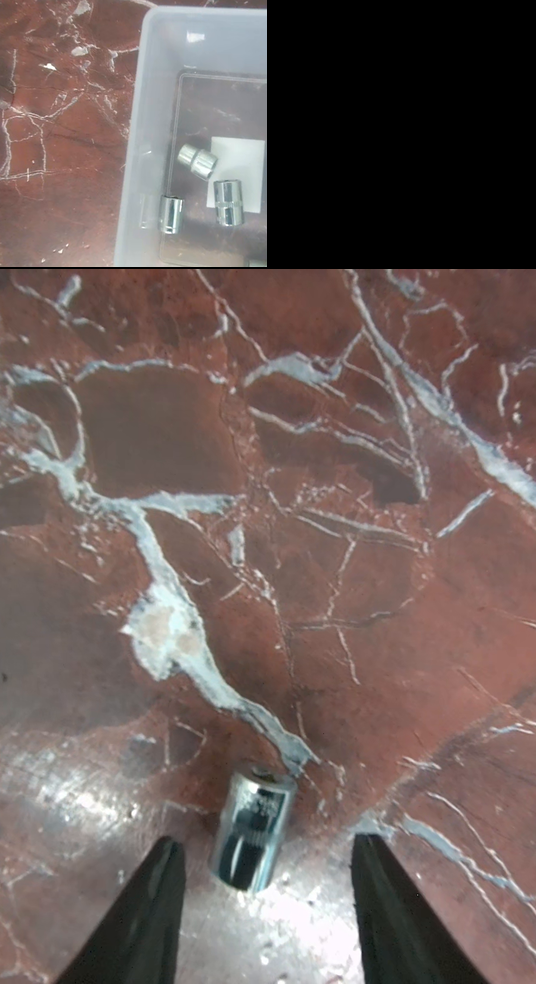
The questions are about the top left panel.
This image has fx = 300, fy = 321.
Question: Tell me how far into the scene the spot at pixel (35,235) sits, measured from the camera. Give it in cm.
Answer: 23.3 centimeters.

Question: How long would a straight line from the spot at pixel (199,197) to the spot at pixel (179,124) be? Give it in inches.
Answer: 1.9 inches.

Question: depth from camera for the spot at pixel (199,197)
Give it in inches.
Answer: 7.9 inches.

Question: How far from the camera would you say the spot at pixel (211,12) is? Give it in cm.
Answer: 14.0 centimeters.

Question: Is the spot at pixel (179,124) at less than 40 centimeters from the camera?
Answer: Yes.

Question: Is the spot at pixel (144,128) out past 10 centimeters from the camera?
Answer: Yes.

